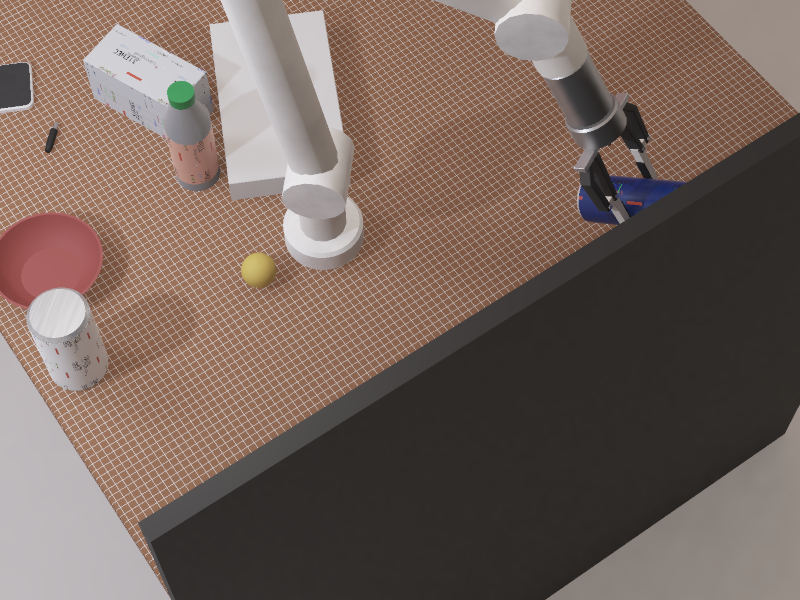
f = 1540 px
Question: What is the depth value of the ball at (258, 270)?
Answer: 1.72 m

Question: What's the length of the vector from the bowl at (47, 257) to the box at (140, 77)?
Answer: 0.24 m

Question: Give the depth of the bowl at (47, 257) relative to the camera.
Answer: 1.77 m

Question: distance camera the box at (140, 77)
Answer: 1.80 m

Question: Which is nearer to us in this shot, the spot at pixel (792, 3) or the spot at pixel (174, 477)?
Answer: The spot at pixel (174, 477)

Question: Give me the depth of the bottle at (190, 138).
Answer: 1.72 m

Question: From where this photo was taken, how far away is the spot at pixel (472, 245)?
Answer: 1.78 m

